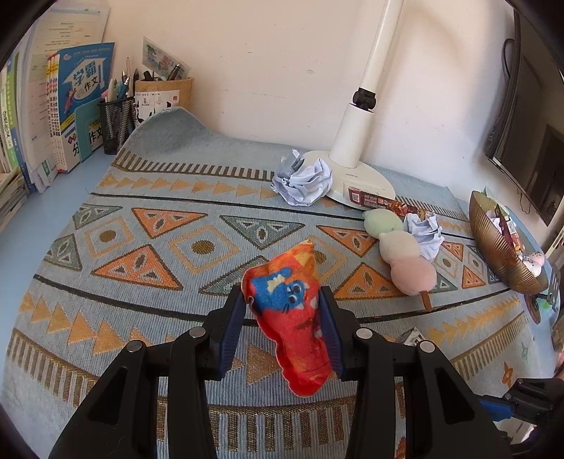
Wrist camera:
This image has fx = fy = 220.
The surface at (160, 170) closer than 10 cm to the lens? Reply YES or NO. NO
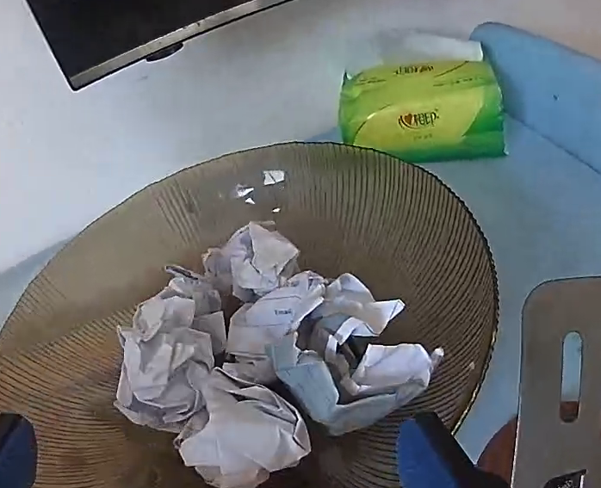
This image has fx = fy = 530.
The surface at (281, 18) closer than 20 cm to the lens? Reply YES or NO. NO
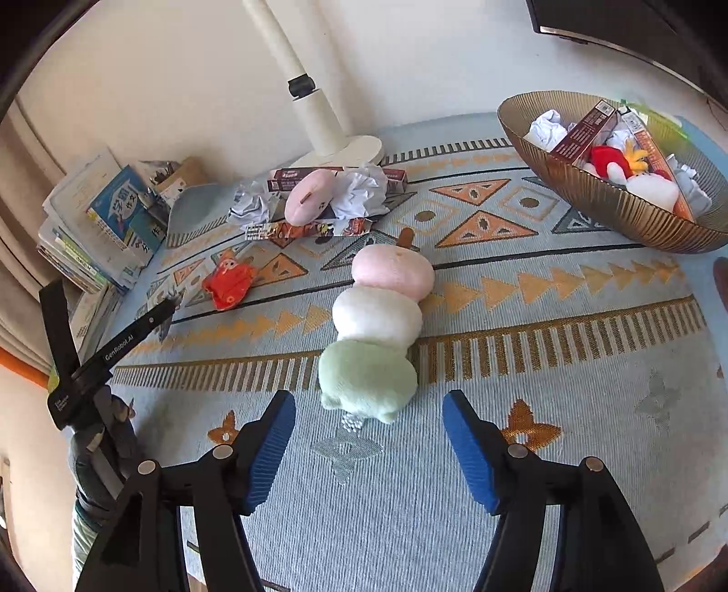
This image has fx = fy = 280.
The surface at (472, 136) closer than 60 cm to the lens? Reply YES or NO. YES
